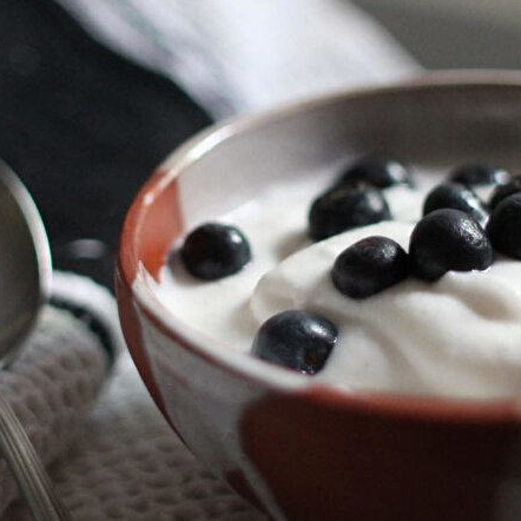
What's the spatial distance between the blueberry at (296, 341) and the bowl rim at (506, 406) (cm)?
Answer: 4.7
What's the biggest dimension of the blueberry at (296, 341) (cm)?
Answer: 1.4
